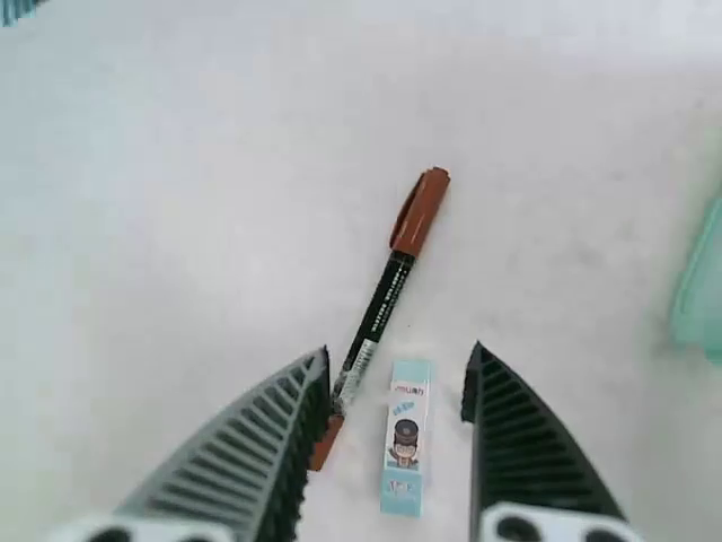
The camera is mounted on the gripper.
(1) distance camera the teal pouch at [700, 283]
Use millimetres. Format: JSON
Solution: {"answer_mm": 186}
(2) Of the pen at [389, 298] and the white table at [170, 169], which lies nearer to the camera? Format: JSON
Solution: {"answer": "pen"}
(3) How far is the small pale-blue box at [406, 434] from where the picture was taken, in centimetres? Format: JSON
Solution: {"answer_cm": 20.3}
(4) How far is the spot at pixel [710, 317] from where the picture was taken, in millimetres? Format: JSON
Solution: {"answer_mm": 184}
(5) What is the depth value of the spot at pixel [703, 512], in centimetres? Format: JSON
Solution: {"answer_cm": 17.8}
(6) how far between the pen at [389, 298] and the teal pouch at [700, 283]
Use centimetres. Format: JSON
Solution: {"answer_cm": 11.3}
